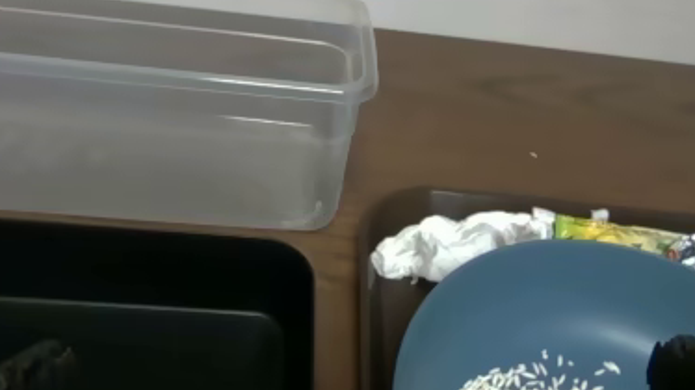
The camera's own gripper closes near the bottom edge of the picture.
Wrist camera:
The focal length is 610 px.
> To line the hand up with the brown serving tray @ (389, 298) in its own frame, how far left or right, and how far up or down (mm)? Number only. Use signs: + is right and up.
[14, -130]
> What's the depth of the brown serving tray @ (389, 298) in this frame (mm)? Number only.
312
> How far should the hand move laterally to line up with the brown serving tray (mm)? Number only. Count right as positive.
14
